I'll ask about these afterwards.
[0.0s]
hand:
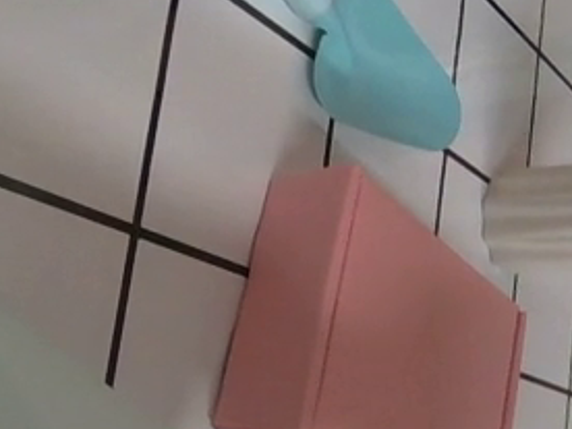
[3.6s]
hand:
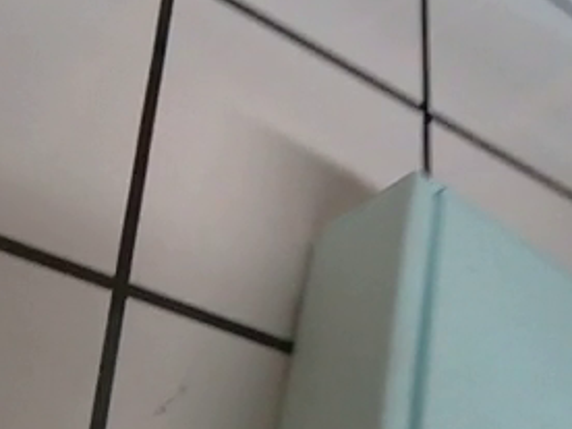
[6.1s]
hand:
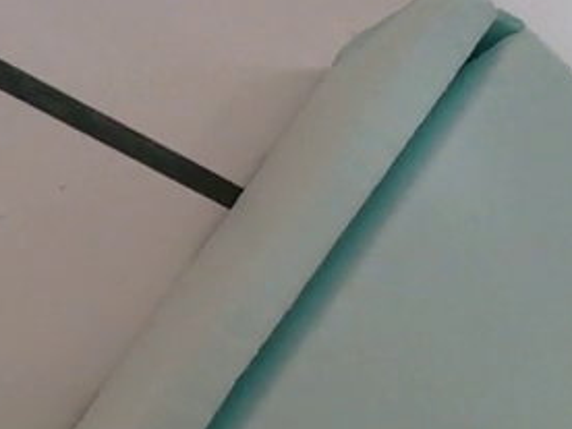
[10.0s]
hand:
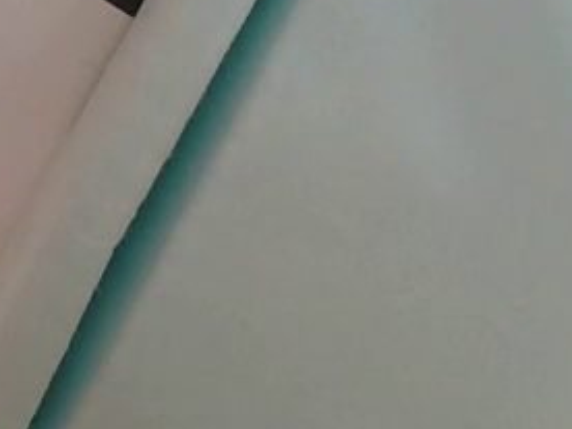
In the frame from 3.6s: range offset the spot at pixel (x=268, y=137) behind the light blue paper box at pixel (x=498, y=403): 49 mm.
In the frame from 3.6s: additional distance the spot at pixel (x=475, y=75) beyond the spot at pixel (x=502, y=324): 119 mm.
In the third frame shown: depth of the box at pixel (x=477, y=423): 95 mm.
